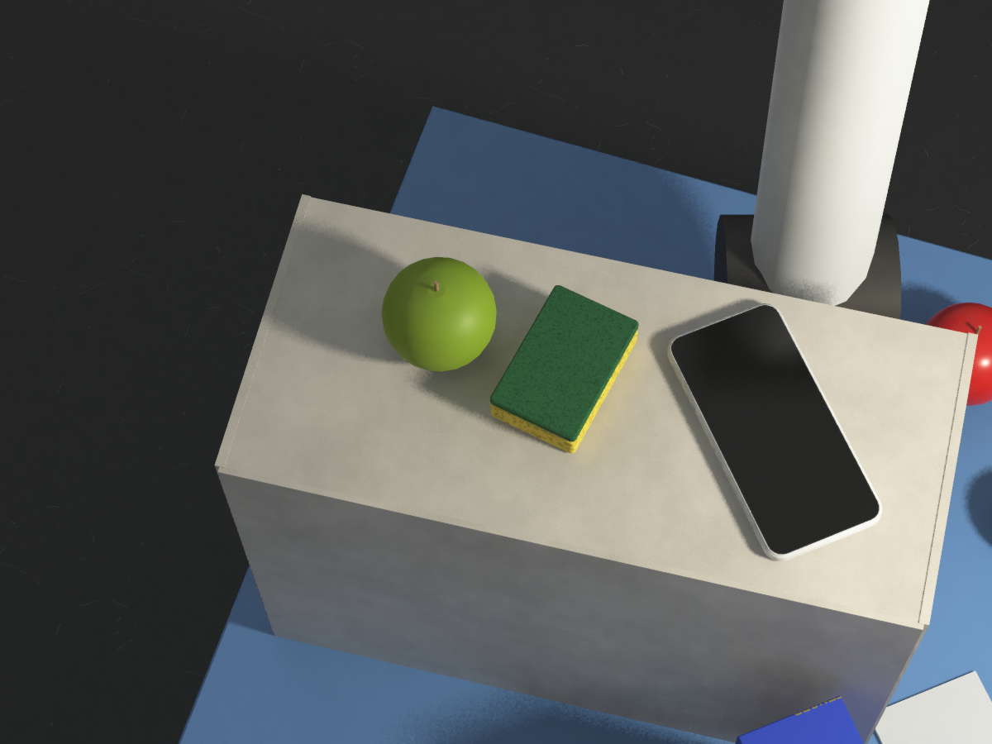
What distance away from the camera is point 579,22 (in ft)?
8.75

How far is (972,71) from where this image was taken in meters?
2.63

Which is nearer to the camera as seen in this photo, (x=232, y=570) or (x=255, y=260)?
(x=232, y=570)

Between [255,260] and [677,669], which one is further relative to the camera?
[255,260]

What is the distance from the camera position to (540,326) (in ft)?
4.29

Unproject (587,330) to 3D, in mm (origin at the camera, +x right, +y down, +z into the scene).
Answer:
(55, -25, 1307)

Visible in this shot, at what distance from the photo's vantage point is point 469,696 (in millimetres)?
1563

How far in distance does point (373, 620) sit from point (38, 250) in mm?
1188

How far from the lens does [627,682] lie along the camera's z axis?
147.9cm

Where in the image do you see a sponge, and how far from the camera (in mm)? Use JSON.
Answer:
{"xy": [564, 369], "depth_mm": 1296}

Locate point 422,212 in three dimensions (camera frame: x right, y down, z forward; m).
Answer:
(-0.058, -0.128, 1.732)

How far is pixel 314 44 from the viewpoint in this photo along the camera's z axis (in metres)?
2.66

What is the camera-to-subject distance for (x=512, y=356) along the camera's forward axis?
1.33m

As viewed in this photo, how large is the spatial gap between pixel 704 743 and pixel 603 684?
0.10 meters

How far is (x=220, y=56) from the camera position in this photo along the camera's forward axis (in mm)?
2654

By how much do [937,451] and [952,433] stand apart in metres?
0.01

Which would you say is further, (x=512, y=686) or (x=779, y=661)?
(x=512, y=686)

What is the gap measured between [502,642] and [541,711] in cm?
11.4
